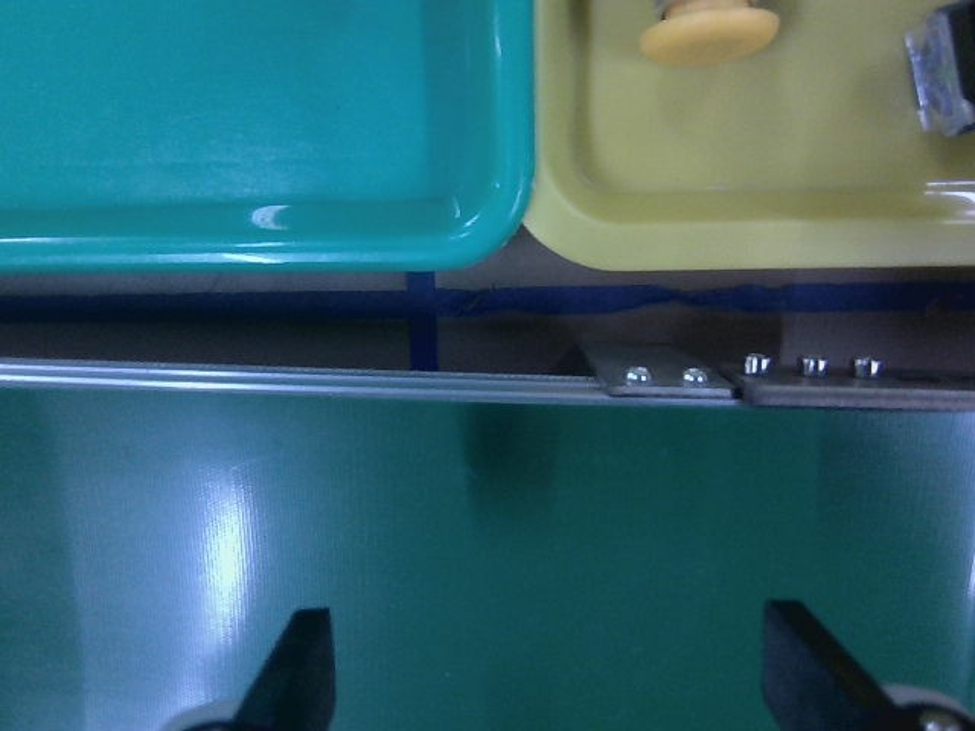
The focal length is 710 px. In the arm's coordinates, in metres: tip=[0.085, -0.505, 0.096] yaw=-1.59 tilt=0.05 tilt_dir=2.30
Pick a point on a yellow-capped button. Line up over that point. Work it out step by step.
Yellow-capped button: at (703, 31)
Where the gripper would land: (539, 566)
Offset right in the image ~ 0.049 m
Offset up in the image ~ 0.143 m
Image right, in the arm's axes = (cos(yaw), sin(yaw)) = (cos(-1.59), sin(-1.59)) = (-0.019, -1.000)
Image up, in the arm's axes = (-sin(yaw), cos(yaw)) = (1.000, -0.019)
Move = offset right * image right + offset up * image up = 0.049 * (-0.019, -1.000) + 0.143 * (1.000, -0.019) = (0.142, -0.052) m
Target = tip + move = (0.085, -0.505) + (0.142, -0.052) = (0.227, -0.557) m
Distance to move = sqrt(0.142**2 + (-0.052)**2) = 0.151 m
Lined up to begin with (within 0.02 m)? 0.151 >= 0.02, so no
